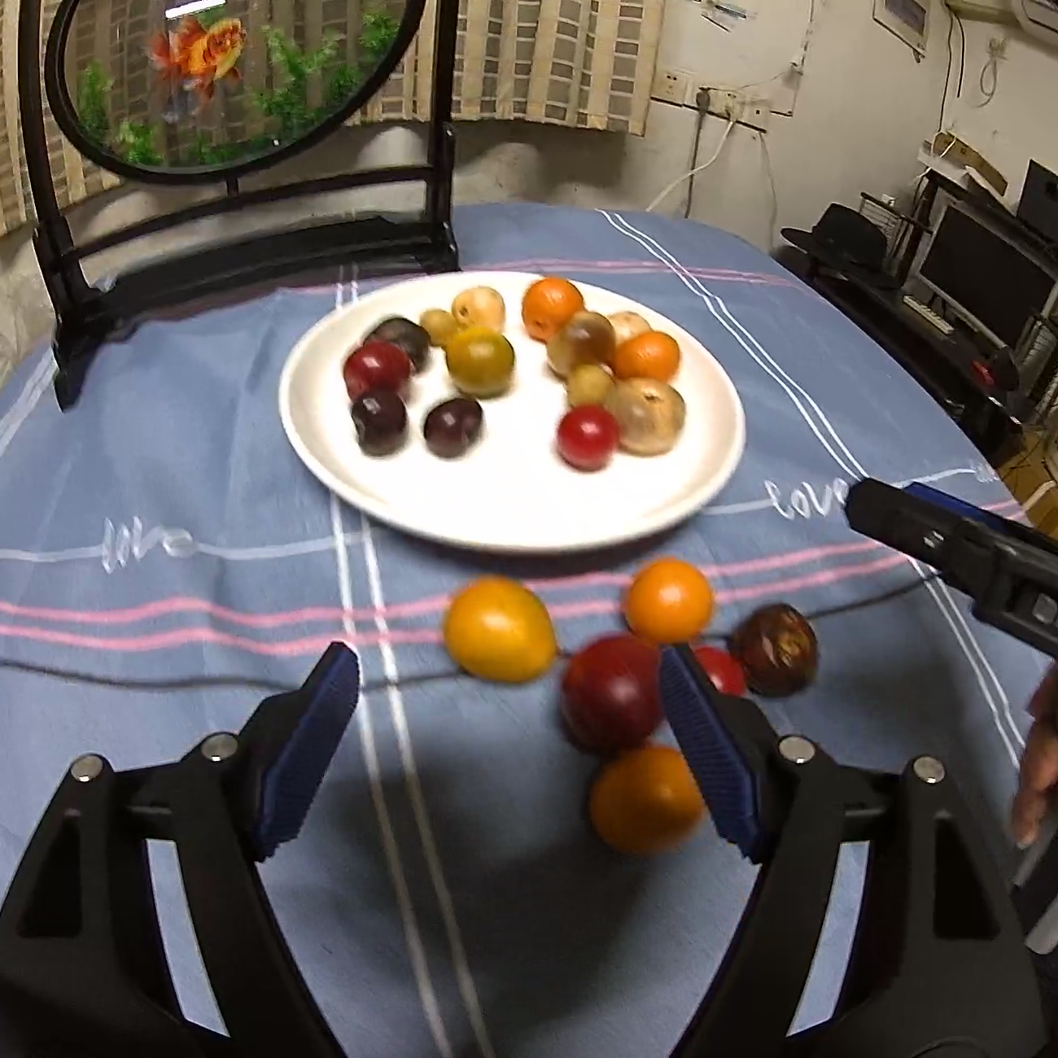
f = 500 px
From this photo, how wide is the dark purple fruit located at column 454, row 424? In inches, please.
1.3in.
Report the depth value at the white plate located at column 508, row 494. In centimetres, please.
23.9cm.
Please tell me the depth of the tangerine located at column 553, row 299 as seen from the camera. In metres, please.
0.305m.
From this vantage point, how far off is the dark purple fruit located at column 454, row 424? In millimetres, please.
236mm.
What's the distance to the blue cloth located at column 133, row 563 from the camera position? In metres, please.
0.190m.
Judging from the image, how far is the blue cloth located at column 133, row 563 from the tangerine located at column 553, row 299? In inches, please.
11.4in.
